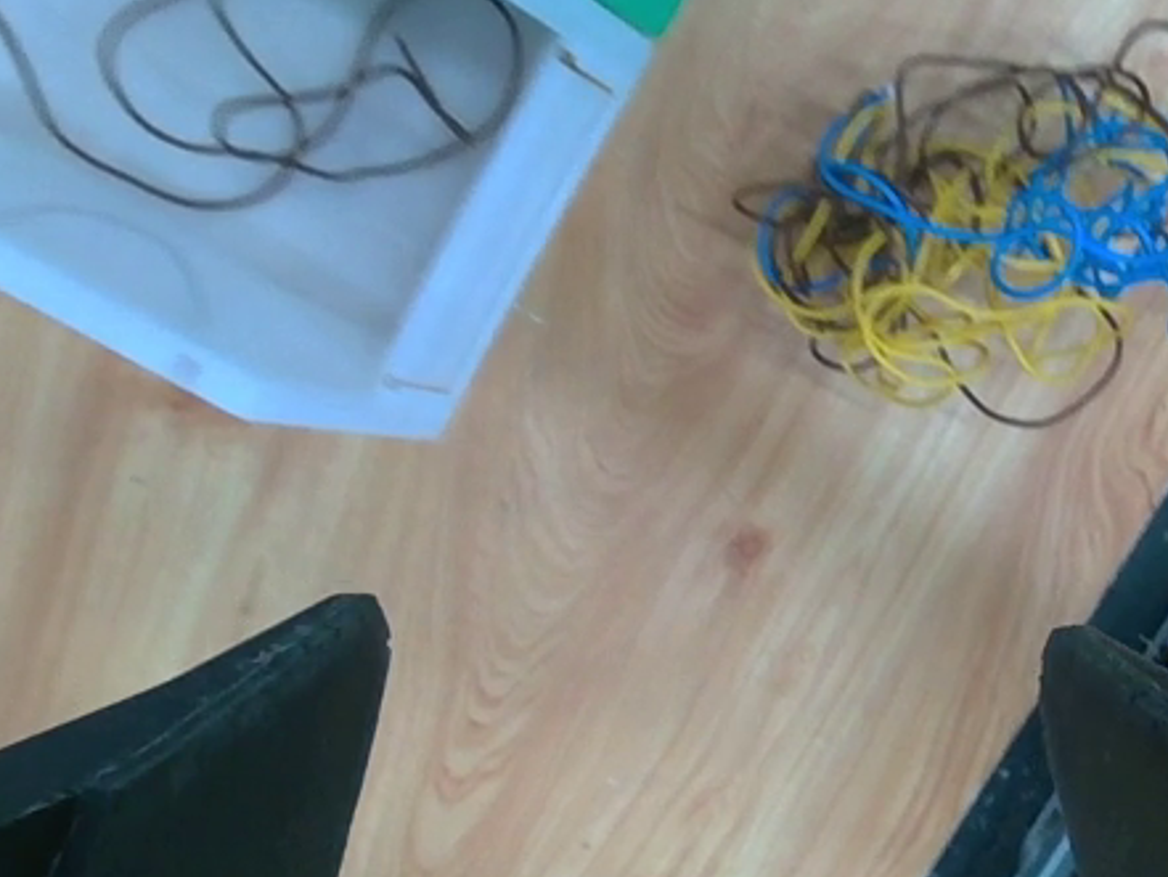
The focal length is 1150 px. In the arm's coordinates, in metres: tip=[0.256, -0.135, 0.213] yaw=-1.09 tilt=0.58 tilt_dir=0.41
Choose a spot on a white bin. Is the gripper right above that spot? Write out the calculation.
White bin: at (308, 306)
Going straight down, the gripper lands at: (690, 355)
Error right in the image ≈ -0.109 m
Error up in the image ≈ 0.015 m
Image right, in the arm's axes = (cos(yaw), sin(yaw)) = (cos(-1.09), sin(-1.09)) = (0.462, -0.887)
Image up, in the arm's axes = (-sin(yaw), cos(yaw)) = (0.887, 0.462)
Move = error right * image right + error up * image up = -0.109 * (0.462, -0.887) + 0.015 * (0.887, 0.462) = (-0.037, 0.104) m
Goal = tip + move = (0.256, -0.135) + (-0.037, 0.104) = (0.219, -0.031) m
Length of the move = sqrt((-0.037)^2 + 0.104^2) = 0.110 m
Lined up (within 0.02 m)? 0.110 >= 0.02, so no
